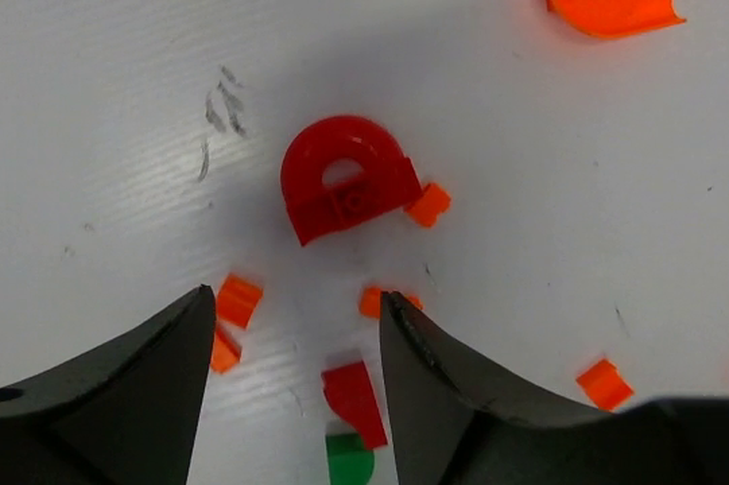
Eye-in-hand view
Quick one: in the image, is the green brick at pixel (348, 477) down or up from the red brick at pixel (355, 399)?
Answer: down
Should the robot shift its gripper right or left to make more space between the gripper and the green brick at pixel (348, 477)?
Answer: left
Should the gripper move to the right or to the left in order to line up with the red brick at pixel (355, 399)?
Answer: right
